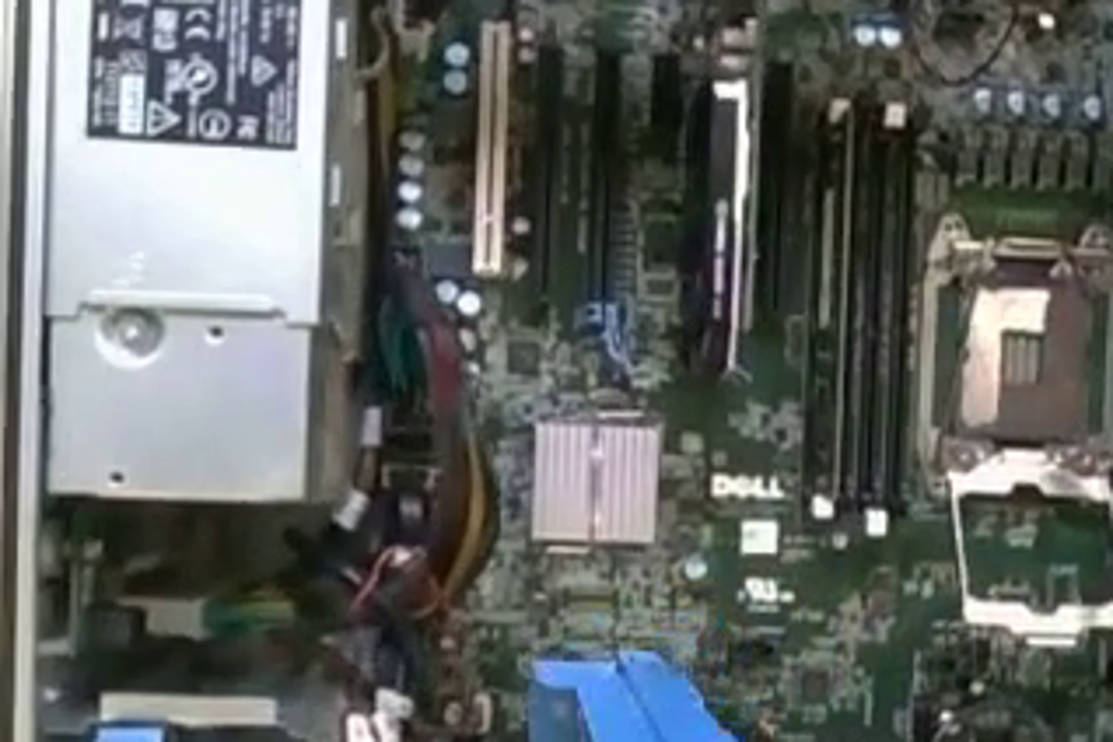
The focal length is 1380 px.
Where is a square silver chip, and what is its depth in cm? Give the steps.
Location: (596, 467)
Edges: (533, 481), (659, 481)
Size in pixels = 659 - 533 = 126 px
Actual size ≈ 4.4 cm
Depth = focal length * actual size / size in pixels = 1380 * 4.4 / 126 = 48.2 cm
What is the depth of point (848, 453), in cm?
49.6
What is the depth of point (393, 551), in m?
0.456
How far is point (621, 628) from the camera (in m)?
0.494
